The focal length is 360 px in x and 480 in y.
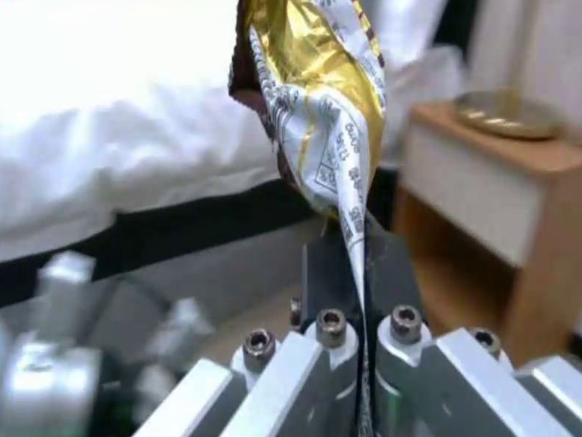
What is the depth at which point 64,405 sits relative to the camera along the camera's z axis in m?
0.303

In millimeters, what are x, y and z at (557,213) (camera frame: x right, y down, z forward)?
(531, -8, 681)

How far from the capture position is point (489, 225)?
2.417 feet

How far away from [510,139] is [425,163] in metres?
0.192

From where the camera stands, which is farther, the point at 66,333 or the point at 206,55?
the point at 206,55

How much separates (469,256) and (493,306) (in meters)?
0.189

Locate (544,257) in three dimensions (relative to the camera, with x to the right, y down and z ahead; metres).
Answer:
(0.531, 0.061, 0.715)

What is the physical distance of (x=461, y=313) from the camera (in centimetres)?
92.5

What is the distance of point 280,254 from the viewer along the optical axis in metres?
1.022

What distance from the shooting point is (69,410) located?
0.305 metres

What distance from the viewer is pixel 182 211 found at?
0.839 meters

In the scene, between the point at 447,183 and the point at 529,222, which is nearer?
the point at 529,222

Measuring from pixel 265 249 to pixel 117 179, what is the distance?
411 mm

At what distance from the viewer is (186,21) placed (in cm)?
79.0

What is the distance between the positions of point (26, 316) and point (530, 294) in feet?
3.430

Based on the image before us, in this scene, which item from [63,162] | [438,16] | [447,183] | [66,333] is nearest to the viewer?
[66,333]

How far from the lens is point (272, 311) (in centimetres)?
102.8
